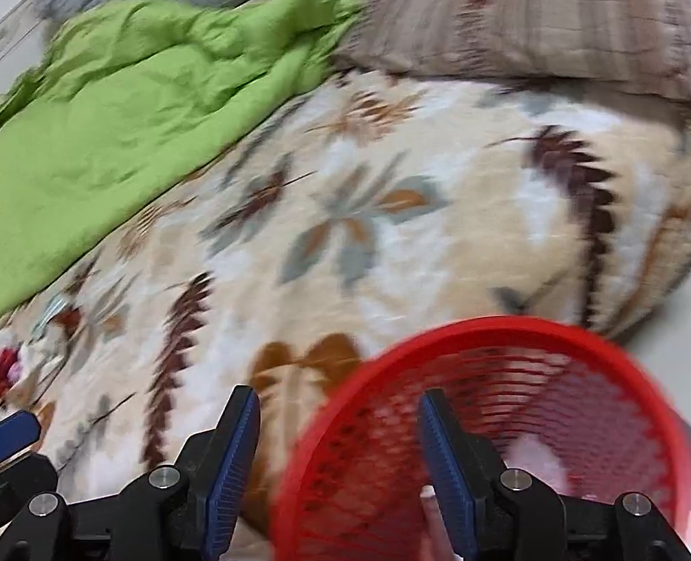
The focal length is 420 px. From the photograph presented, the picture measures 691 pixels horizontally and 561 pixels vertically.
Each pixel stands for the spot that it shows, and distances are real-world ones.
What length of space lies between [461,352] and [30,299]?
2.637 feet

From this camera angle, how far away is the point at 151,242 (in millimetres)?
500

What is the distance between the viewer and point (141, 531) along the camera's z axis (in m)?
0.061

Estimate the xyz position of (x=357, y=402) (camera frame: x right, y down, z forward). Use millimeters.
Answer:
(7, 71, 237)

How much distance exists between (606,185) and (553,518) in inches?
11.53

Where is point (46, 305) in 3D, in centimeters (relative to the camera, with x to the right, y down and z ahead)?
(-52.4, 4.1, 60.5)

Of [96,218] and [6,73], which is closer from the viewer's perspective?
[96,218]

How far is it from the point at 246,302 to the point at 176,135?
20.41 inches

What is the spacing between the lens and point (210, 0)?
78.3 centimetres

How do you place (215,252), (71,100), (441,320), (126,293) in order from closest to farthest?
(441,320)
(215,252)
(126,293)
(71,100)

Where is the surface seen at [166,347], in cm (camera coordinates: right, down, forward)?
(-16.1, 6.0, 35.3)

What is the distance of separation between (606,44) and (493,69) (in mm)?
154

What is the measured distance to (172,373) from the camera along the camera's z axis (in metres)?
0.323

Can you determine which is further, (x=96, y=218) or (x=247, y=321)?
(x=96, y=218)

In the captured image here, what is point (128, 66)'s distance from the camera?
72.5 cm

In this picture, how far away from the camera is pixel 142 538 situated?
5.9 centimetres

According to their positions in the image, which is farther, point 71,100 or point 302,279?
point 71,100

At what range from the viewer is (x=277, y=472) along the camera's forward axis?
25.3 cm

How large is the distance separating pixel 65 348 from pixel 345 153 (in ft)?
1.380

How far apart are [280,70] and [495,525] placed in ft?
2.408

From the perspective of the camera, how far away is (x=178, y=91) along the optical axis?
0.716 meters

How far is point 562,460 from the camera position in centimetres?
23.2

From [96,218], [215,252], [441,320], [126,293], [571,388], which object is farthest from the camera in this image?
[96,218]
